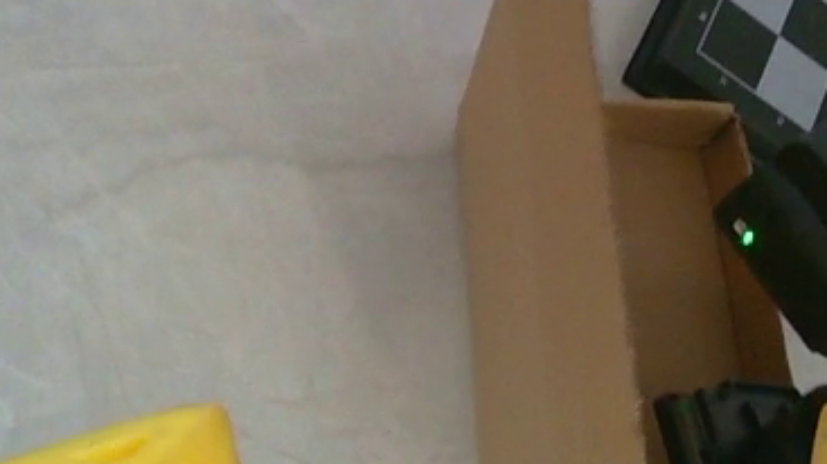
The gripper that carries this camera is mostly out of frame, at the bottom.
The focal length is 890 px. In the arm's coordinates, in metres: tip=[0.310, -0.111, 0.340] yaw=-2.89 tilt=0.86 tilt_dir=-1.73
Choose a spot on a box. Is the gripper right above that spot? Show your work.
Box: at (609, 293)
Going straight down, the gripper lands at: (205, 421)
Offset right in the picture ≈ 0.075 m
Offset up in the picture ≈ 0.032 m
Picture right, in the arm's axes = (cos(yaw), sin(yaw)) = (cos(-2.89), sin(-2.89)) = (-0.969, -0.249)
Picture up, in the arm's axes = (-sin(yaw), cos(yaw)) = (0.249, -0.969)
Move = offset right × picture right + offset up × picture up = 0.075 × (-0.969, -0.249) + 0.032 × (0.249, -0.969) = (-0.065, -0.050) m
New position = tip + move = (0.310, -0.111) + (-0.065, -0.050) = (0.245, -0.161) m
Distance to move = √((-0.065)² + (-0.050)²) = 0.082 m
Lined up (within 0.02 m)? 0.082 ≥ 0.02, so no
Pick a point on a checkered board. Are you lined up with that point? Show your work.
Checkered board: at (798, 14)
Going straight down, the gripper lands at: (205, 421)
Offset right in the picture ≈ 0.294 m
Offset up in the picture ≈ 0.215 m
Picture right, in the arm's axes = (cos(yaw), sin(yaw)) = (cos(-2.89), sin(-2.89)) = (-0.969, -0.249)
Picture up, in the arm's axes = (-sin(yaw), cos(yaw)) = (0.249, -0.969)
Move = offset right × picture right + offset up × picture up = 0.294 × (-0.969, -0.249) + 0.215 × (0.249, -0.969) = (-0.231, -0.282) m
New position = tip + move = (0.310, -0.111) + (-0.231, -0.282) = (0.079, -0.393) m
Distance to move = √((-0.231)² + (-0.282)²) = 0.365 m
Lined up (within 0.02 m)? 0.365 ≥ 0.02, so no
